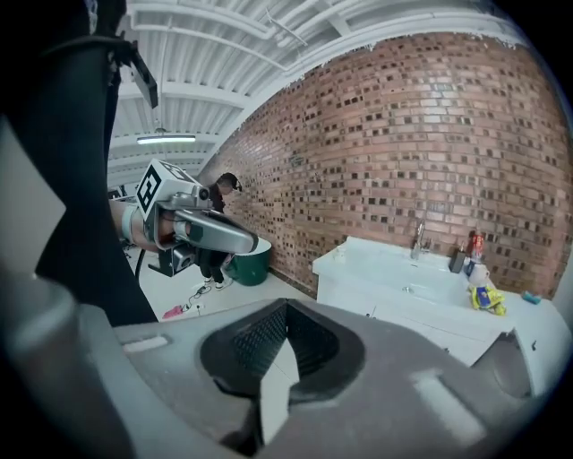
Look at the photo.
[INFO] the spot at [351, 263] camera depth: 753 millimeters
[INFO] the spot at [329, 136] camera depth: 973 millimeters
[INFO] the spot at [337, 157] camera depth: 972 millimeters
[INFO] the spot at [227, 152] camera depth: 2475 millimeters
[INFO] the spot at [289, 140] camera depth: 1286 millimeters
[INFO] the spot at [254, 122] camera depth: 1648 millimeters
